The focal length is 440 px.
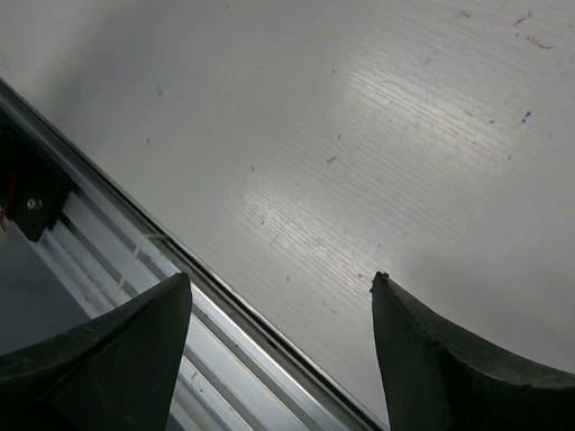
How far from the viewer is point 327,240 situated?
271 millimetres

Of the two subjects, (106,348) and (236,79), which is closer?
(106,348)

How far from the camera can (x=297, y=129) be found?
0.29 metres

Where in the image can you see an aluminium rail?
(153, 280)

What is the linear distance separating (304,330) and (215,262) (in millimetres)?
83

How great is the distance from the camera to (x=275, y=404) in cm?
27.7

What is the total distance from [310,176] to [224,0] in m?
0.15

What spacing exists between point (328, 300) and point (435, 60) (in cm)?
15.1

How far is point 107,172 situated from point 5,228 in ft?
0.49

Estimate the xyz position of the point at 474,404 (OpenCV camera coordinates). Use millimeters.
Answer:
(26, 26, 60)

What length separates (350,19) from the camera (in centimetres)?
27.7

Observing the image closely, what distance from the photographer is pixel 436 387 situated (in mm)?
76

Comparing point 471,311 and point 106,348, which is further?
point 471,311

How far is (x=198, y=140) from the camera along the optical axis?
12.99 inches

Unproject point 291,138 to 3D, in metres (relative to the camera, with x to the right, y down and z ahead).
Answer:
(0.003, -0.050, 0.291)

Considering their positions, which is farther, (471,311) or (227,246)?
(227,246)

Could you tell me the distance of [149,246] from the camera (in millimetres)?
339

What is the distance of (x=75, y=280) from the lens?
378 millimetres
